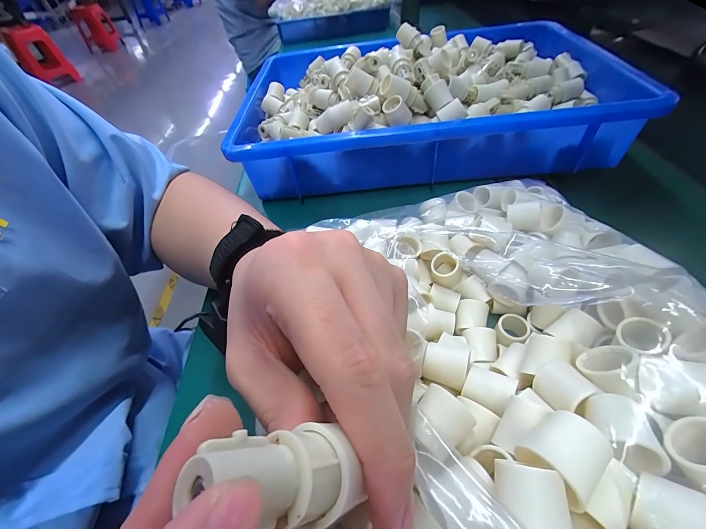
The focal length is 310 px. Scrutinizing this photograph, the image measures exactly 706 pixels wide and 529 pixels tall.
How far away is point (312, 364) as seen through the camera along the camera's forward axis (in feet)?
0.299

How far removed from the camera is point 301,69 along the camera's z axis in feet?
1.622

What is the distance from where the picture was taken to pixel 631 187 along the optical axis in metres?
0.339

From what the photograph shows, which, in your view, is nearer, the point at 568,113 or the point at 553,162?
the point at 568,113

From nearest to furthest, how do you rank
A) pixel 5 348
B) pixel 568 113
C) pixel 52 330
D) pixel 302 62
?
pixel 5 348 < pixel 52 330 < pixel 568 113 < pixel 302 62

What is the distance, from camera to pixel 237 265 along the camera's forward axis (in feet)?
0.576

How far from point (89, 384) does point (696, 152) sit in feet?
3.707

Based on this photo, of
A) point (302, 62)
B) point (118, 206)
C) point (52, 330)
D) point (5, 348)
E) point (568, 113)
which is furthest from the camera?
point (302, 62)

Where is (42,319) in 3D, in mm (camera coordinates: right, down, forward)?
(-189, 34, 190)

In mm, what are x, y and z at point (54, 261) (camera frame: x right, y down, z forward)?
(-190, -2, 198)

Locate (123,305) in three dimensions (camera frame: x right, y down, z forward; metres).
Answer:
(-0.190, 0.034, 0.258)

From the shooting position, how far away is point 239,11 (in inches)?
44.20

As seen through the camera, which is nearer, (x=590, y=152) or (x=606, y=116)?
(x=606, y=116)

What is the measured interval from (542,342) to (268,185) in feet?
1.022

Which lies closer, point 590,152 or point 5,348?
point 5,348

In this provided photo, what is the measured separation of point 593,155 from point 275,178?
347 millimetres

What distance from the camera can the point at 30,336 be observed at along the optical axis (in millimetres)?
182

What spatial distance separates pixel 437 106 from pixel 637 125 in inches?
7.48

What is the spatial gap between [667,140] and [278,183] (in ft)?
2.841

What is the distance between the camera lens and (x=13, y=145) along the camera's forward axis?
18.2 cm

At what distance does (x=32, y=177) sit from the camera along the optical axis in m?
0.191

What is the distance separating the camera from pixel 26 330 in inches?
7.10

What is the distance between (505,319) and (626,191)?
26.0 centimetres
